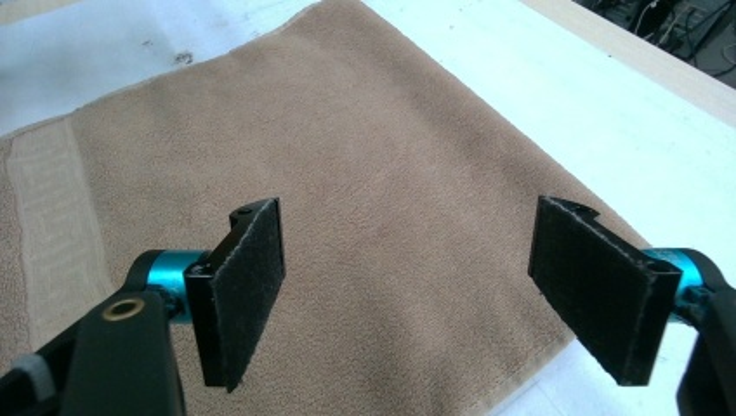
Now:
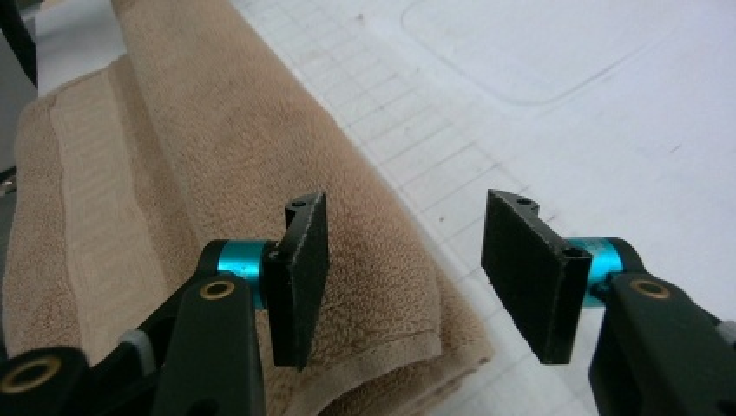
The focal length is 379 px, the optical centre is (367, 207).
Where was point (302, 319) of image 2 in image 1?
on the gripper
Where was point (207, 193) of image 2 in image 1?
hidden
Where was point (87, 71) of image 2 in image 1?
[46, 113]
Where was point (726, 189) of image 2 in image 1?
hidden
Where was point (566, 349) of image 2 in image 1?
on the gripper
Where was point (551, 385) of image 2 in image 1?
out of view
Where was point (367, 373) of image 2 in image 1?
out of view
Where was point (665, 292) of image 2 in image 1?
on the gripper
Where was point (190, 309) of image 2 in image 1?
on the gripper
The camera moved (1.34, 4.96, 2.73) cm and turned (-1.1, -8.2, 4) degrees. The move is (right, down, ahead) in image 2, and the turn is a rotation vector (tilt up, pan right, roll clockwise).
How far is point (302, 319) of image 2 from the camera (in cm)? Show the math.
In image 1: it moves with the camera, so can't triangulate
Depth ≈ 7.7 cm
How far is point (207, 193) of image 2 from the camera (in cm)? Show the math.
In image 1: hidden, so can't triangulate
Depth ≈ 16.1 cm
